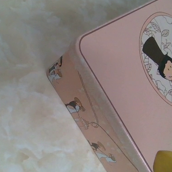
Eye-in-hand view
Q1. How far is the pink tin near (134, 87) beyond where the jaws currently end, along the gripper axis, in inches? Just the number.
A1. 3.6

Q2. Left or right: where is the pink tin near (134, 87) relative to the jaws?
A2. right

